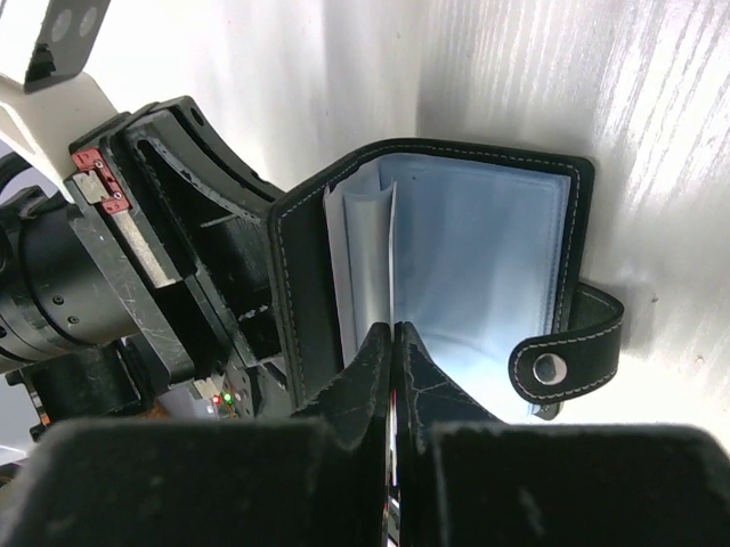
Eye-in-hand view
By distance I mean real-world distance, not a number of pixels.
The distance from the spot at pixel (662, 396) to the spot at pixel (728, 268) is 4.8 centimeters.
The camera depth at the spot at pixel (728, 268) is 12.3 centimeters.
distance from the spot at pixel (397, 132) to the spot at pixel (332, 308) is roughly 8.1 centimeters
